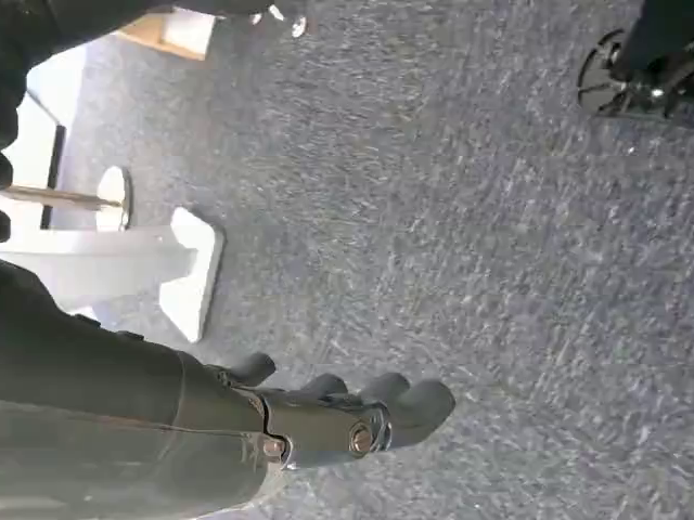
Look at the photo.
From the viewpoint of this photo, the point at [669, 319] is forty-four centimetres away.
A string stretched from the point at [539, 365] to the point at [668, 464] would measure fourteen centimetres.
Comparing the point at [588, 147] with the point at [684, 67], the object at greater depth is the point at [588, 147].
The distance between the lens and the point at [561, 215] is fifty-one centimetres.
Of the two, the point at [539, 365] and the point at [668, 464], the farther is the point at [539, 365].
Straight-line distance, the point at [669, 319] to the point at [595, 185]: fifteen centimetres.
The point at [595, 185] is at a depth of forty-nine centimetres.
